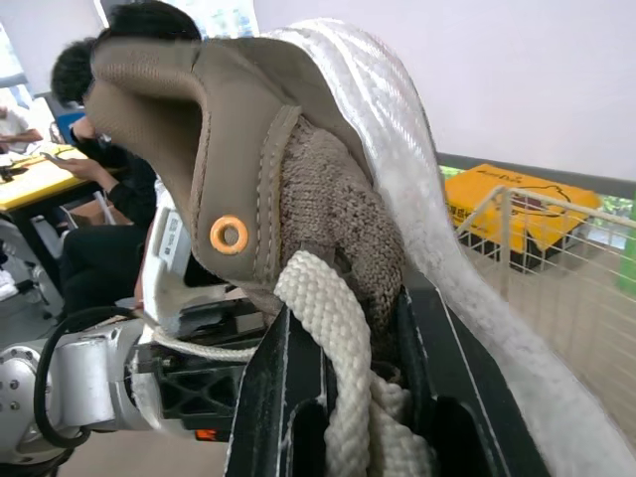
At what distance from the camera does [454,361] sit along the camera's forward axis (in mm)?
62

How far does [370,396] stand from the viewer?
6.1 centimetres

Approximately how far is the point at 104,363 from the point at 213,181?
0.175 meters

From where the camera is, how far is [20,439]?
21.2 cm

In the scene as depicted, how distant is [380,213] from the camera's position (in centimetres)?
7.8

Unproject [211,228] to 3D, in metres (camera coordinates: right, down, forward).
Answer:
(-0.024, -0.003, 0.086)

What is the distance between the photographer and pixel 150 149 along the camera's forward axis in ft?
0.336

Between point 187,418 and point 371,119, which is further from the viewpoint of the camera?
point 187,418

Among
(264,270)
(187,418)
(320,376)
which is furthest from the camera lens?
(187,418)

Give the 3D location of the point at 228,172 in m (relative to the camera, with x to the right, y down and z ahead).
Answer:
(-0.020, -0.015, 0.086)

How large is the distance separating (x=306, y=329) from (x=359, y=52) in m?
0.095

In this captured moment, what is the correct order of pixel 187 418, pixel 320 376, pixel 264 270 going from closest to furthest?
1. pixel 320 376
2. pixel 264 270
3. pixel 187 418

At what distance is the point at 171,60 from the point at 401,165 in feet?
0.219

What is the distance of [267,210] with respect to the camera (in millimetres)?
85

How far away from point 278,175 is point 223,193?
0.042ft

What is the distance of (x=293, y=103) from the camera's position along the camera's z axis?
95 mm

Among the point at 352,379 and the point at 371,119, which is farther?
the point at 371,119

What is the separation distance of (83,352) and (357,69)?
20.7cm

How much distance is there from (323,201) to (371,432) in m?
0.046

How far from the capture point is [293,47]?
0.108m

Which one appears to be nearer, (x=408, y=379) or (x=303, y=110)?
(x=408, y=379)

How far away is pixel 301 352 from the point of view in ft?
0.205

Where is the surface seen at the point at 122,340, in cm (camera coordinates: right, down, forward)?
(-10.8, 5.5, 21.3)
